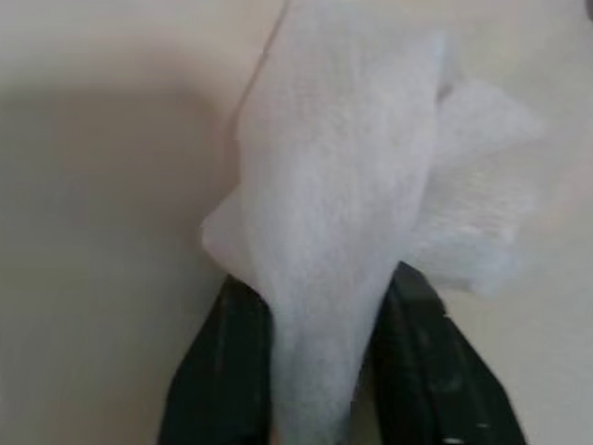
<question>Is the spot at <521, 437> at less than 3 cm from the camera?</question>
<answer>Nope</answer>
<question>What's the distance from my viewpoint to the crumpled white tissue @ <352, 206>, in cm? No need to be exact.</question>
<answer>8 cm</answer>
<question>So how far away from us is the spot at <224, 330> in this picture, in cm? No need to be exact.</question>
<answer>7 cm</answer>
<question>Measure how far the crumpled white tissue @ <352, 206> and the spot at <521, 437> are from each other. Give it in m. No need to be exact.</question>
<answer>0.04 m</answer>
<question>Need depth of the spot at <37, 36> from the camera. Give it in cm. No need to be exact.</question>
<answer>10 cm</answer>
